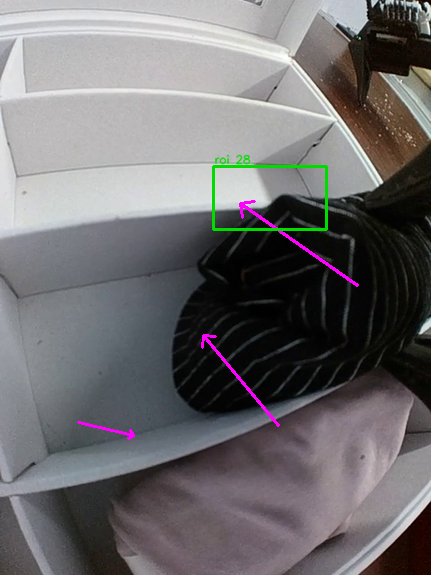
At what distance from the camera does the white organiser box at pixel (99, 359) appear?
Approx. 98 mm.
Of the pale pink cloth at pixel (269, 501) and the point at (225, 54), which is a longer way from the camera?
The point at (225, 54).
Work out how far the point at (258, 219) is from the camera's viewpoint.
Approx. 83 mm.
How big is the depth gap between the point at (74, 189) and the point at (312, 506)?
Approx. 54 mm.
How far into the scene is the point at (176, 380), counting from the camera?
Approx. 101 mm.
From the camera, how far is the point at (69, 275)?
Approx. 93 mm.
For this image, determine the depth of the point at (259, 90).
Approx. 180 mm.
